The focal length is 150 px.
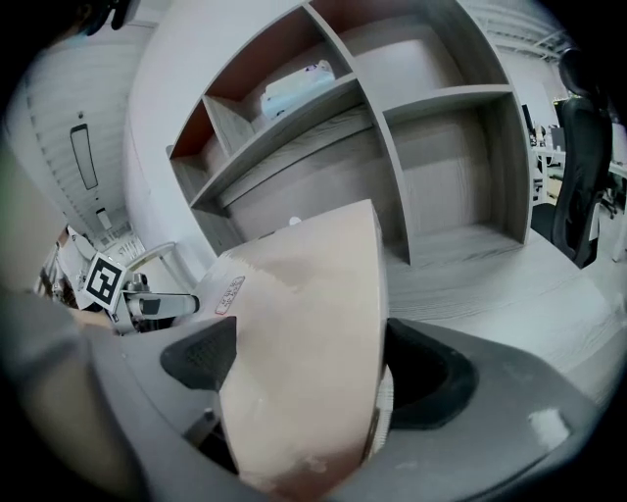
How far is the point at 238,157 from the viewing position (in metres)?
0.28

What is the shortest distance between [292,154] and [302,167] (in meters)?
0.04

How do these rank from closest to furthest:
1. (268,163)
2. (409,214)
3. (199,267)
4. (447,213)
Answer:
(409,214), (447,213), (268,163), (199,267)

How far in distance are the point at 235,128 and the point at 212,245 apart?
40.8 centimetres

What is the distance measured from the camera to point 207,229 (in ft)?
1.61

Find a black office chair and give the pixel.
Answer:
(588, 147)

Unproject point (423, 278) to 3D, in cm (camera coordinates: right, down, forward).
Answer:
(19.1, 5.1, 21.8)

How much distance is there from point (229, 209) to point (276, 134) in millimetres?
398

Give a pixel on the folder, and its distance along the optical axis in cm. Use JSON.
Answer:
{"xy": [304, 333], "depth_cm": 7.0}

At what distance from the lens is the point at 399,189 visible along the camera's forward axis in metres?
0.20

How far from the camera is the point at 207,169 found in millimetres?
484

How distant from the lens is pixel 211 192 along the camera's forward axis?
419mm

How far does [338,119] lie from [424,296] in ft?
1.25

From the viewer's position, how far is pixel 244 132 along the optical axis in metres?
0.32

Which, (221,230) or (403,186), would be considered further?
(221,230)

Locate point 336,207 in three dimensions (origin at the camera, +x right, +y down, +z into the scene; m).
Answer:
(0.064, -0.114, 0.389)

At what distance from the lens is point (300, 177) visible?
382 millimetres

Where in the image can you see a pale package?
[293, 92]

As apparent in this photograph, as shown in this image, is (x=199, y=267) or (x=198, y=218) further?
(x=199, y=267)

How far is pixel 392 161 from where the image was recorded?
18.4cm
